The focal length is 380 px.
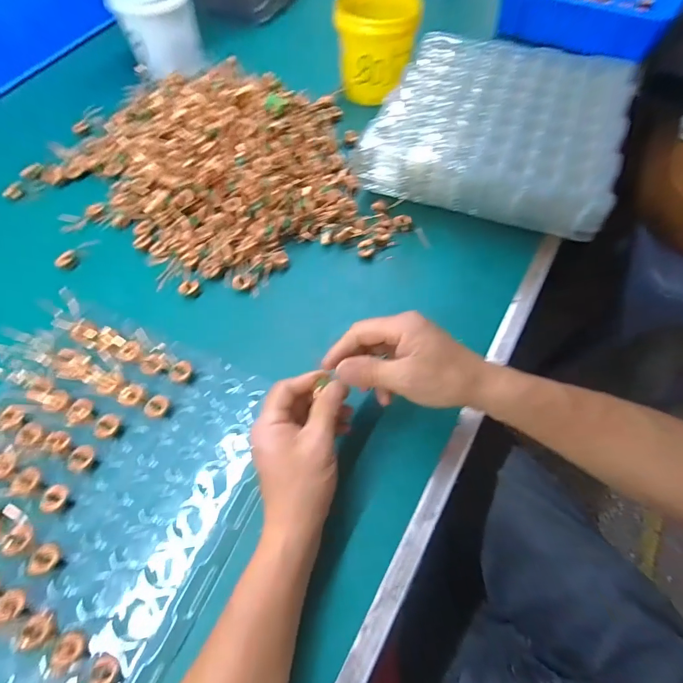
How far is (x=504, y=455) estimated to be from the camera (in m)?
0.435

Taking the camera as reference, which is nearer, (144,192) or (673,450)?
(673,450)

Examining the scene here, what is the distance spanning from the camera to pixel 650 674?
1.089 ft

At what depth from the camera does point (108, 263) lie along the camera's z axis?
1.537 feet

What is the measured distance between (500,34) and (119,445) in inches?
35.30

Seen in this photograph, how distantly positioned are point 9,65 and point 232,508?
844 mm

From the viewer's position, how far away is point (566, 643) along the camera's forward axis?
0.370m

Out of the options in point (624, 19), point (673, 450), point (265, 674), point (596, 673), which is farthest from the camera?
point (624, 19)

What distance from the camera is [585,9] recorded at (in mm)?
631

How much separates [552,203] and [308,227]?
27.7 centimetres

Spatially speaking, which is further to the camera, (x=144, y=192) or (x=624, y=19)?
(x=624, y=19)

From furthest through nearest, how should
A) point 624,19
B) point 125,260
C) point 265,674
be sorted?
point 624,19 → point 125,260 → point 265,674

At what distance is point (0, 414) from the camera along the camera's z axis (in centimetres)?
37.0

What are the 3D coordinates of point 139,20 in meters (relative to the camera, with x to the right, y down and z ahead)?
(-0.319, -0.506, 0.601)

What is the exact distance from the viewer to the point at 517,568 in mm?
404

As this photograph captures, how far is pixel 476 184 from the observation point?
43.7cm

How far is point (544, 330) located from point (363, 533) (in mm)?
909

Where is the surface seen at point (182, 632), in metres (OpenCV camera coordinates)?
(-0.124, 0.228, 0.299)

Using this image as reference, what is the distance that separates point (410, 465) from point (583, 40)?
0.774m

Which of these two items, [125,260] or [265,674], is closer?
[265,674]

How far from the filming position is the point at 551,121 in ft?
1.560

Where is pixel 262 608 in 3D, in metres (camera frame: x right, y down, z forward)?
(-0.054, 0.183, 0.261)

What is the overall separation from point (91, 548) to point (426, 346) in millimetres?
331
